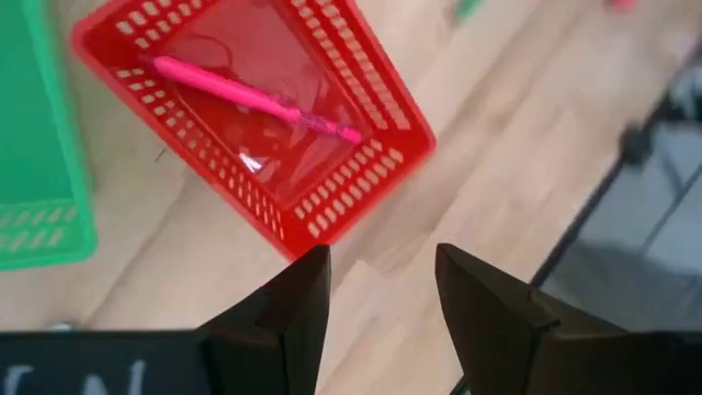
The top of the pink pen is 19 millimetres above the table.
